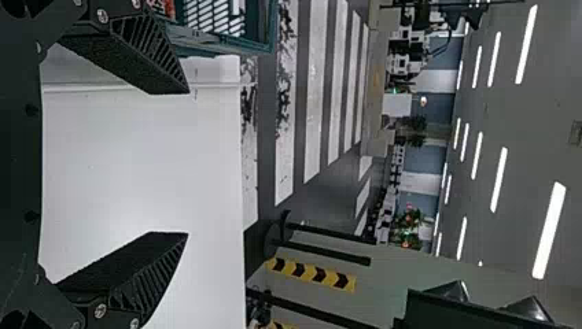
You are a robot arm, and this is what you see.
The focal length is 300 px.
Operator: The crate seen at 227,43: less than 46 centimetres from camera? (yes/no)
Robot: Yes
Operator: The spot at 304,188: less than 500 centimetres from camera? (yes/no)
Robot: Yes
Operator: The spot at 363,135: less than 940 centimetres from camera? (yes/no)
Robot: Yes
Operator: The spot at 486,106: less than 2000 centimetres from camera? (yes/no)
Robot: Yes
